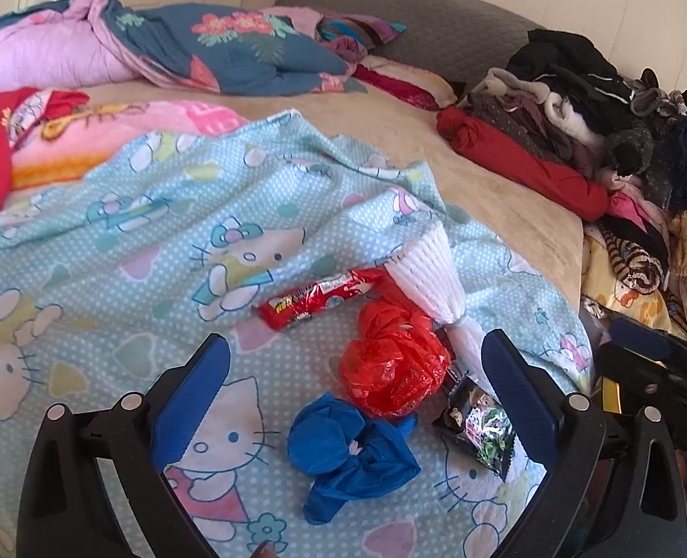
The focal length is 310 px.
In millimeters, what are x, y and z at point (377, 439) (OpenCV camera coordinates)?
(19, 91, 158)

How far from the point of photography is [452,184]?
1.694 ft

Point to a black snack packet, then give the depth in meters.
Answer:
[483, 421], 0.180 meters

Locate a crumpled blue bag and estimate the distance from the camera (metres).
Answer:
(352, 452), 0.153 metres

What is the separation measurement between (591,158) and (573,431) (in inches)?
39.27

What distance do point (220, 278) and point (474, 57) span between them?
1465 mm

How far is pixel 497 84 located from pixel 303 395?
3.109 feet

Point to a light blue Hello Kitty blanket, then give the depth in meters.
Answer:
[116,255], 0.204 meters

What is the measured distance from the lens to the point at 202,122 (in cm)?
38.0

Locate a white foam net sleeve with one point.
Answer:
(435, 281)

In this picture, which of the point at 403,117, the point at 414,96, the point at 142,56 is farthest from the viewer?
the point at 414,96

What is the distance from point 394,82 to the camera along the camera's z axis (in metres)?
1.036

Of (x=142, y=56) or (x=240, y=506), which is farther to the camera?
(x=142, y=56)

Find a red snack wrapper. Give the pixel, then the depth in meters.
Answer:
(319,297), 0.232 meters

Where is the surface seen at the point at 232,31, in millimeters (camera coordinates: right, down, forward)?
(-291, -618, 561)

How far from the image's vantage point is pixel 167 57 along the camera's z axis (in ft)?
1.686

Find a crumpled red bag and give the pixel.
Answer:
(395, 366)

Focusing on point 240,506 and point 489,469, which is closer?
point 240,506

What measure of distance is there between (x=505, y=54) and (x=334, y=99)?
3.037 ft

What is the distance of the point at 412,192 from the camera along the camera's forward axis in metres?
0.404

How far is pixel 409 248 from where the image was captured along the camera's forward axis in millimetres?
201

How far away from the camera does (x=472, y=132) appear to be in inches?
25.87

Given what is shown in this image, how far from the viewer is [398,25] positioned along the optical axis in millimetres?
1136
